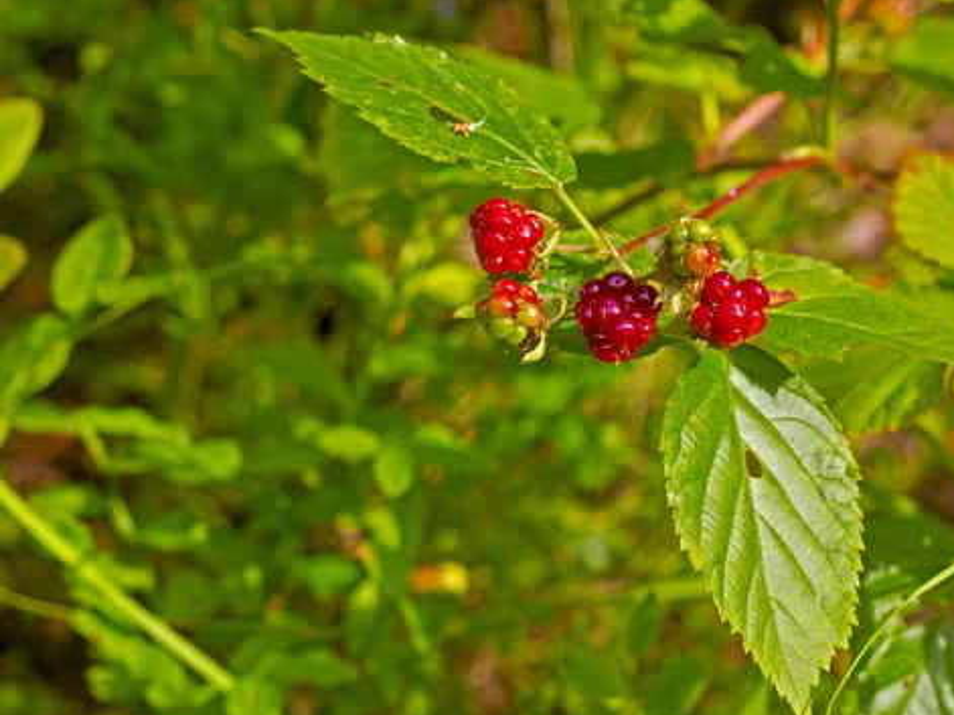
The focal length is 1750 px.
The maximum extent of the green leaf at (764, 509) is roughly 0.05 metres.
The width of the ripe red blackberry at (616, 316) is 0.01 metres.
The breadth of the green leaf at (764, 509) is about 0.03 metres.
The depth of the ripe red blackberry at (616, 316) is 0.25 metres.
